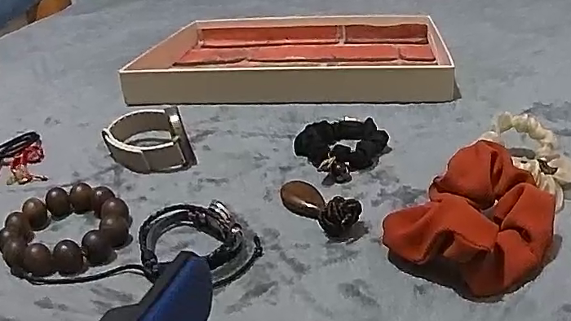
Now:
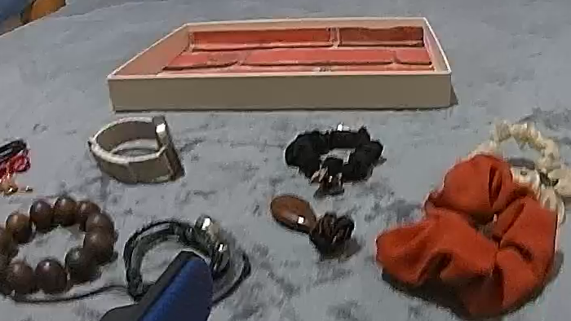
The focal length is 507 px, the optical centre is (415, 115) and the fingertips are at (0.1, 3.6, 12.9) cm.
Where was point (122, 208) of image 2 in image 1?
[136, 194]
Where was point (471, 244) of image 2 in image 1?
[473, 225]
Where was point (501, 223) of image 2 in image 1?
[502, 206]
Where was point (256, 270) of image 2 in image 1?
[267, 252]
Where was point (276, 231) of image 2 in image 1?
[286, 215]
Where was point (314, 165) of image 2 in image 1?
[322, 154]
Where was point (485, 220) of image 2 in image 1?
[487, 203]
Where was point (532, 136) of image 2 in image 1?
[532, 126]
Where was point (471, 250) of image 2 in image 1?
[473, 230]
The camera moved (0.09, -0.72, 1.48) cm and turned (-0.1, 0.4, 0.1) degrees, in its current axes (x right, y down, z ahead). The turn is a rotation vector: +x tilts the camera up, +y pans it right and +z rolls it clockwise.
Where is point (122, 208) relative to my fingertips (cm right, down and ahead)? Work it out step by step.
In image 1: (136, 194)
Lens distortion: too large to triangulate
Depth ≈ 29.4 cm
Right of the camera ≈ -19.6 cm
Down from the camera ≈ 6.3 cm
From the fingertips = (right, down, depth) - fingertips = (-19.6, 6.3, 29.4) - (0.1, 3.6, 12.9) = (-19.7, 2.7, 16.5) cm
Between the fingers? no
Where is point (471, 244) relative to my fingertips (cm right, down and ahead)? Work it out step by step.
In image 1: (473, 225)
Lens distortion: too large to triangulate
Depth ≈ 22.3 cm
Right of the camera ≈ 2.5 cm
Down from the camera ≈ 5.9 cm
From the fingertips = (right, down, depth) - fingertips = (2.5, 5.9, 22.3) - (0.1, 3.6, 12.9) = (2.4, 2.3, 9.4) cm
Between the fingers? no
